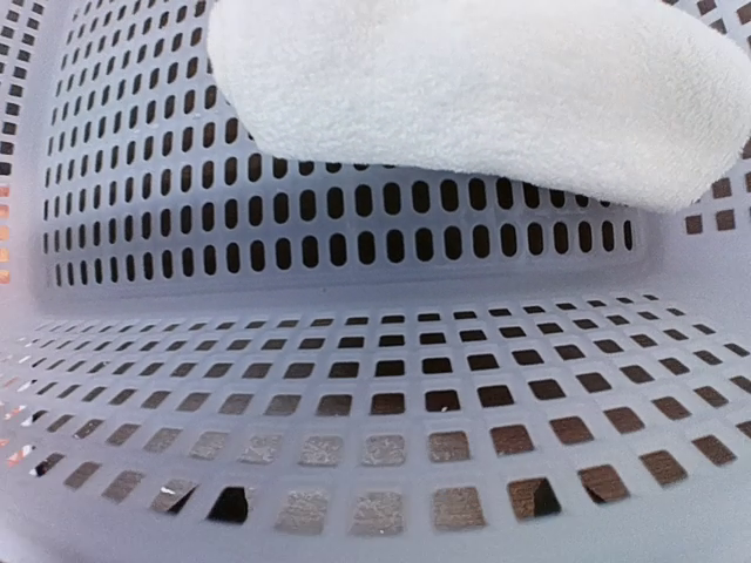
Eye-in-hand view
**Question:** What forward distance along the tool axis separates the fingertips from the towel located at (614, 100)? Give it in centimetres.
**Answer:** 1.6 centimetres

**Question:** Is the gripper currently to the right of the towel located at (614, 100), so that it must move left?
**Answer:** no

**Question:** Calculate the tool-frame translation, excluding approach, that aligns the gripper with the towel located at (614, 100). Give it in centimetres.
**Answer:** right: 4.8 centimetres / up: 9.4 centimetres

